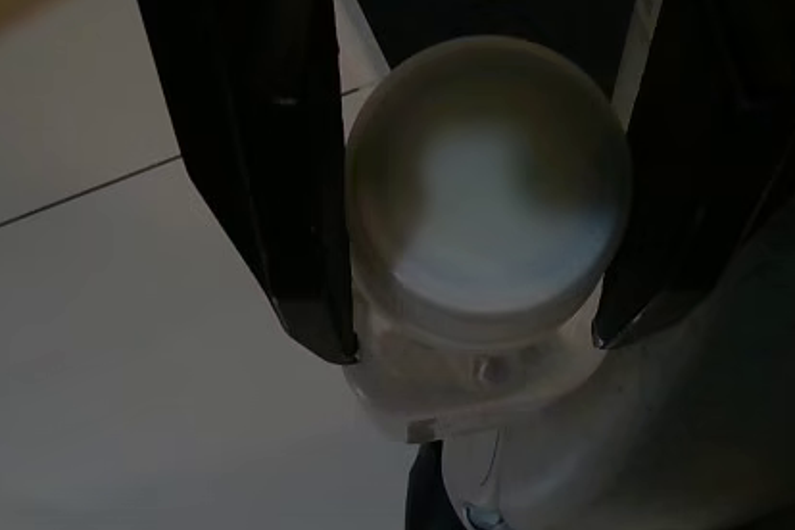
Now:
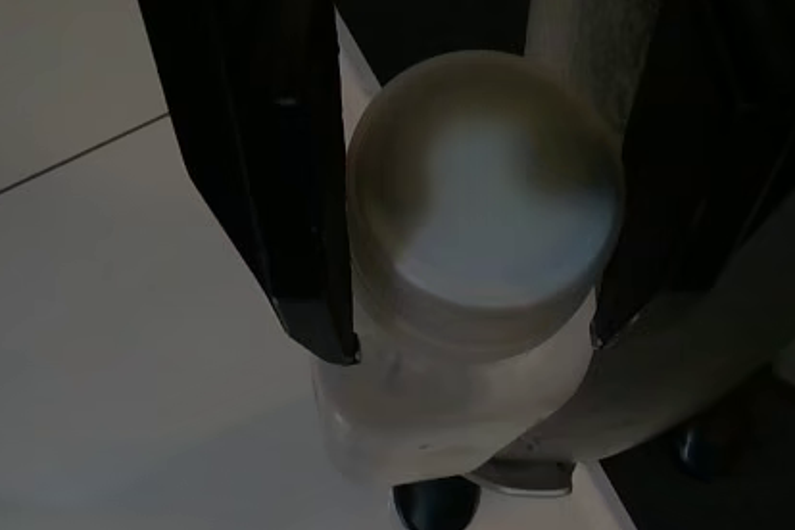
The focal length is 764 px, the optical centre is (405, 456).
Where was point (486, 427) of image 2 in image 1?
moved
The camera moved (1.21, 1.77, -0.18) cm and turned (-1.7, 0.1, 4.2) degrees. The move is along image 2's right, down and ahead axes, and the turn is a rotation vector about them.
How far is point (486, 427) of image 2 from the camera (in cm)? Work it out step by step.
In image 1: it moved, so can't triangulate
Depth ≈ 15.0 cm
